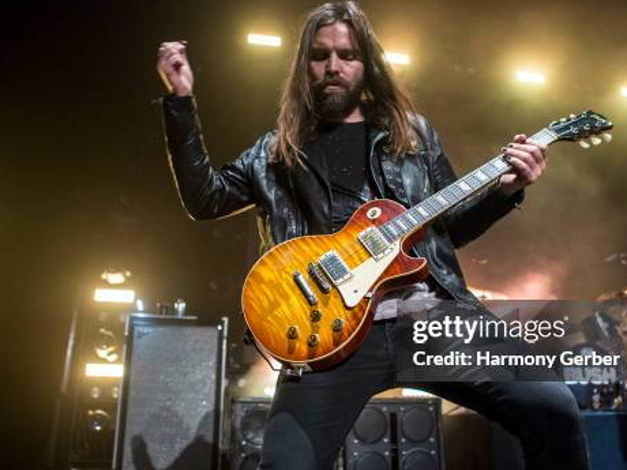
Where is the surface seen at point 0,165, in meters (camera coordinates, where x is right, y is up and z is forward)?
(-4.45, 0.99, 7.63)

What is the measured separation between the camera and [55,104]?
7.71 meters

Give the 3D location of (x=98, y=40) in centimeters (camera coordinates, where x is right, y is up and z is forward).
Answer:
(-296, 269, 742)

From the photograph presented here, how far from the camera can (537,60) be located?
8399mm

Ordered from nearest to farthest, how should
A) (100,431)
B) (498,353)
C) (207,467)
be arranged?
(498,353) < (207,467) < (100,431)

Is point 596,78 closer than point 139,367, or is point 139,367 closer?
point 139,367

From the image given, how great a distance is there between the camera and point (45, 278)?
772cm

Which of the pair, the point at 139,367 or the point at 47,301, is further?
the point at 47,301

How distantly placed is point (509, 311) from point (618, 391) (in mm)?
4528

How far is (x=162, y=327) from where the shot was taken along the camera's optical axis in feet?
15.6

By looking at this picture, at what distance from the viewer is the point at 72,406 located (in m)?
7.11

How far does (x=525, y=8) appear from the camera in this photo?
7.55 metres

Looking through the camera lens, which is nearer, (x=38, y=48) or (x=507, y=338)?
(x=507, y=338)

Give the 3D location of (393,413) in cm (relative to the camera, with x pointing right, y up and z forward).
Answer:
(78, -175, 513)

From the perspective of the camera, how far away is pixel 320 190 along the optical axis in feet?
5.80

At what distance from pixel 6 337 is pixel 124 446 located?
400 centimetres

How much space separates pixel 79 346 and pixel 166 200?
259 cm

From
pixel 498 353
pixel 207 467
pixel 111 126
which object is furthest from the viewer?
pixel 111 126

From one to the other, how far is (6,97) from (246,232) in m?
3.83

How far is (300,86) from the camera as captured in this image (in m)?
2.11

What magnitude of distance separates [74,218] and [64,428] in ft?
9.86

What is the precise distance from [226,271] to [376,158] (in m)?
6.83

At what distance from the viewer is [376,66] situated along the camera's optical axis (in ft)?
6.68
